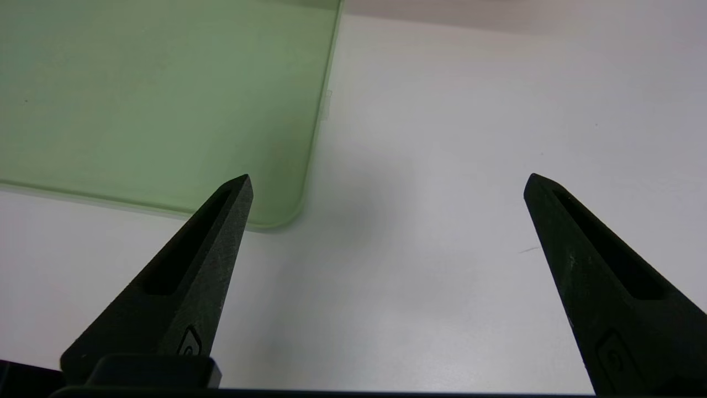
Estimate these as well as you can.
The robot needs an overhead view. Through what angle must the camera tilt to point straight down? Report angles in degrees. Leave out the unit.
13

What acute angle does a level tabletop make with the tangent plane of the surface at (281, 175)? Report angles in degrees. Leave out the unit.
0

